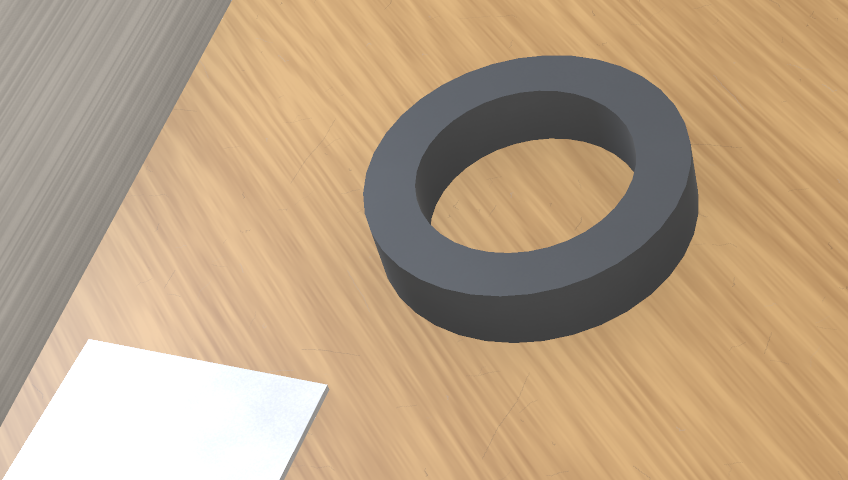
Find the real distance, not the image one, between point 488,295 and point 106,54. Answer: 18.3cm
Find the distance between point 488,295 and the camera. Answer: 56.4cm
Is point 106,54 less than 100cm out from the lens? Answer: yes
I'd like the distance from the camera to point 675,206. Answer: 57.2cm
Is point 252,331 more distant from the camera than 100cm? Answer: no
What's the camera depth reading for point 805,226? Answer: 58.6cm
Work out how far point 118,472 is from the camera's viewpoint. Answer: 57.6cm
